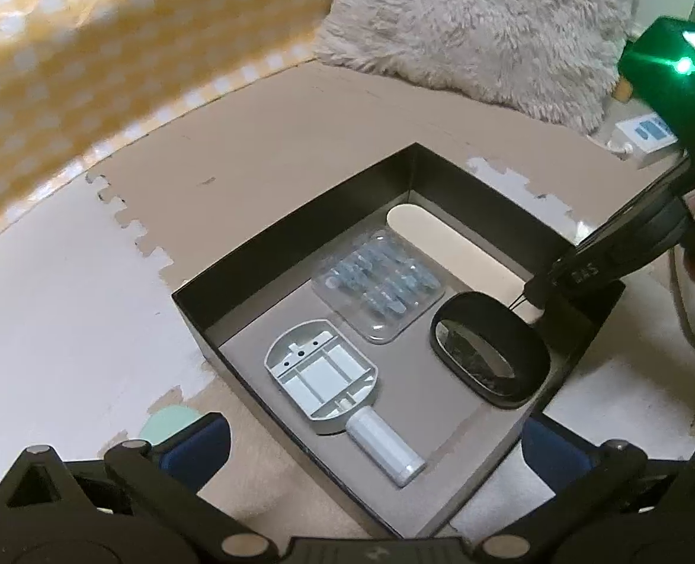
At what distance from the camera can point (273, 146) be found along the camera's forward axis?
1.355ft

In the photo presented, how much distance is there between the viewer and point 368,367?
0.25 meters

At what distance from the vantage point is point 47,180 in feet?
1.24

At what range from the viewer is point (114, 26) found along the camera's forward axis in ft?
1.03

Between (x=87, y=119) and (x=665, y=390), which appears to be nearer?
(x=665, y=390)

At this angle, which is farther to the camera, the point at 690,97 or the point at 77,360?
the point at 77,360

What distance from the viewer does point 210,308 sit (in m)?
0.25

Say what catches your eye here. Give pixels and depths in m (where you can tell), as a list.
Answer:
- yellow checked barrier [51, 60]: 0.287 m
- black open box [288, 226]: 0.262 m
- black mouse [490, 350]: 0.246 m
- flat wooden stick [454, 244]: 0.315 m
- round handle [324, 374]: 0.252 m
- clear blister pack [380, 291]

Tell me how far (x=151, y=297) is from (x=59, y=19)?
10.24 inches

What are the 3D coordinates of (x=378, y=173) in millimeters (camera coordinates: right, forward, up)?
(21, 296, 74)

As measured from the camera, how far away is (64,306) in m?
0.30

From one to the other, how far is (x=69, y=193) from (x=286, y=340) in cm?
30.5

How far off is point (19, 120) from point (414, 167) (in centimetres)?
35.7

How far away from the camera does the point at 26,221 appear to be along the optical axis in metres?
0.36

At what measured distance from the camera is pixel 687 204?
0.444 feet

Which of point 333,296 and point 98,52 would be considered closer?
point 333,296

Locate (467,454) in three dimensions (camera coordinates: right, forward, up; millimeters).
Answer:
(69, 236, -99)

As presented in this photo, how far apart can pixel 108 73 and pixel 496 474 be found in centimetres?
46.4
